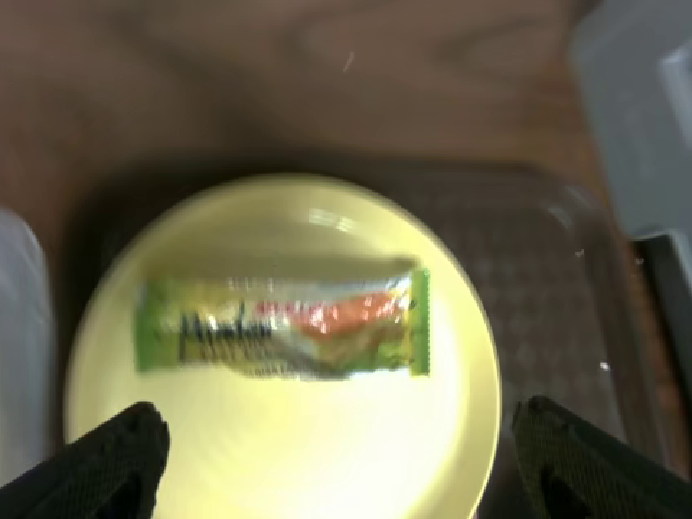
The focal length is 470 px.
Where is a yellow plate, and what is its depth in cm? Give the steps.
Pixel: (368, 447)
Edge pixels: (75, 347), (493, 347)
Apparent size = 493 - 75 = 418 px
Physical size ~ 18.3 cm
Distance from the camera = focal length * physical size / apparent size = 470 * 18.3 / 418 = 20.6 cm
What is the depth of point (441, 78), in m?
0.297
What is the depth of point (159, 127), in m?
0.234
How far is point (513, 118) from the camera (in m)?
0.306
